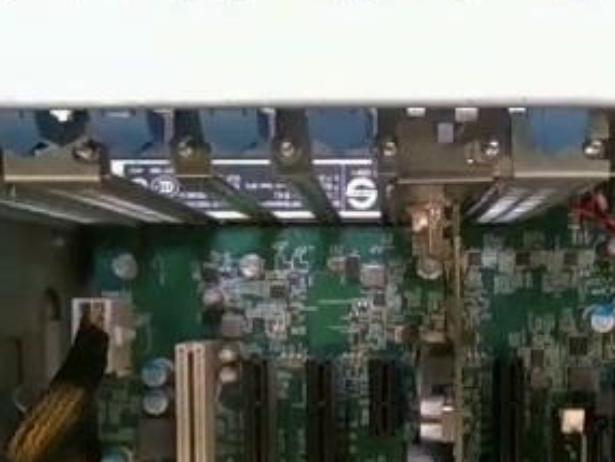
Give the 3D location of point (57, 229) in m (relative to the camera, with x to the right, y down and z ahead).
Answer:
(-0.078, 0.000, 0.277)

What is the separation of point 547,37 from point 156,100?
59mm

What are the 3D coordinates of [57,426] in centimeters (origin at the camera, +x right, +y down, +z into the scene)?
(-6.3, 5.0, 21.7)

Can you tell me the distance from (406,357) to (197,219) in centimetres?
8.0

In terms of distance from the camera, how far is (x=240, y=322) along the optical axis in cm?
28.2

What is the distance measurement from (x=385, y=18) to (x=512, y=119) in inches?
1.89

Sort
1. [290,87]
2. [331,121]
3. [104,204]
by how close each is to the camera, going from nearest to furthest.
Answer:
[290,87]
[331,121]
[104,204]

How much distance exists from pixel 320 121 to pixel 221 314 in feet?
0.443

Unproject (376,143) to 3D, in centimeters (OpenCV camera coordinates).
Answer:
(1.4, -1.7, 17.2)

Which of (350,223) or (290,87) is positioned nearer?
(290,87)

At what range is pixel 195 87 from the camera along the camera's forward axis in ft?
0.435

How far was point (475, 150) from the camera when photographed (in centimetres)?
17.0

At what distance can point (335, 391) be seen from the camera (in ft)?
0.898

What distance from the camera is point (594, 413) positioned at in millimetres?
254

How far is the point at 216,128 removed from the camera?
16.4 centimetres

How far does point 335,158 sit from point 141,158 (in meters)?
0.039

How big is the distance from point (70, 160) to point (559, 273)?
0.537 ft

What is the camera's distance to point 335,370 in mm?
273

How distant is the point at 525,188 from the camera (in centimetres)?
18.3

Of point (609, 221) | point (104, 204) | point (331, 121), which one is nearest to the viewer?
point (331, 121)

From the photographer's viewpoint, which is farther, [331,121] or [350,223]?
[350,223]

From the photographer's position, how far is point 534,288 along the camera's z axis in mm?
275

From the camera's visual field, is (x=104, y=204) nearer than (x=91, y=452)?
Yes
